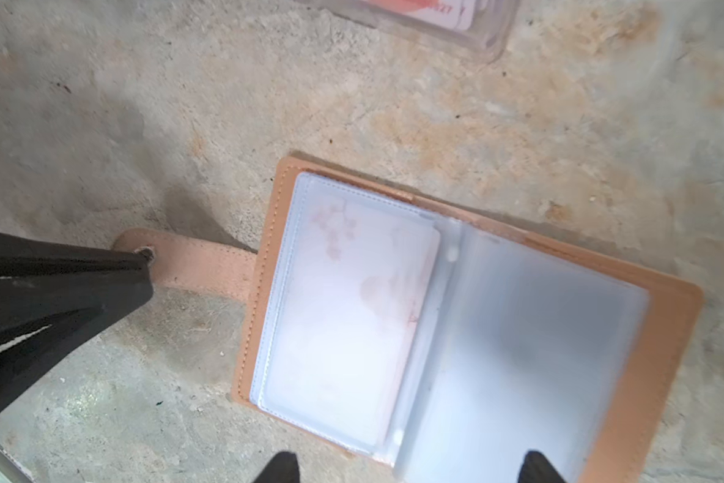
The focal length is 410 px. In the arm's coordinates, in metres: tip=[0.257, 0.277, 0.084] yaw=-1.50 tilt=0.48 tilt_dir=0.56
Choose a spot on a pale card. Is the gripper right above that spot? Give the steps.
Pale card: pixel (348, 322)
Where the gripper would land: (445, 370)
Gap right in the image ≈ -0.039 m
Gap up in the image ≈ 0.016 m
Image right, in the arm's axes = (cos(yaw), sin(yaw)) = (cos(-1.50), sin(-1.50)) = (0.071, -0.997)
Image up, in the arm's axes = (-sin(yaw), cos(yaw)) = (0.997, 0.071)
Move = gap right × image right + gap up × image up = -0.039 × (0.071, -0.997) + 0.016 × (0.997, 0.071) = (0.013, 0.040) m
Goal = tip + move = (0.257, 0.277) + (0.013, 0.040) = (0.270, 0.317) m
Length of the move = √(0.013² + 0.040²) = 0.042 m
Lined up (within 0.02 m)? 0.042 ≥ 0.02, so no
